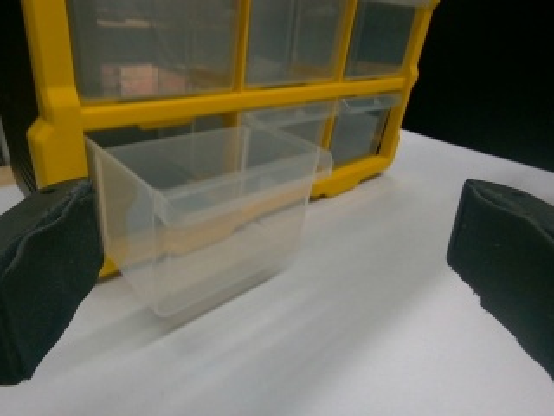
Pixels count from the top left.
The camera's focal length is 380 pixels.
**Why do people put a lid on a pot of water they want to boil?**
A lid traps heat, so the water boils sooner.

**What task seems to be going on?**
The robot seems to be opening or closing a clear plastic drawer.

**the depth at the surface at (130, 200) (cm)?**
18.7

**Is the yellow organiser at (57, 113) further away from the camera than the surface at (66, 243)? Write 1 for yes and 0 for no.**
1

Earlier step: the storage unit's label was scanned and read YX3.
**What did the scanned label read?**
The scanned label read YX3.

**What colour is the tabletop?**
The tabletop is white.

**how about the surface at (199, 352), is it farther than 14cm from the camera
Write 1 for yes and 0 for no.**
1

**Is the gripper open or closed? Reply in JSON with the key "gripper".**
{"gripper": "open"}

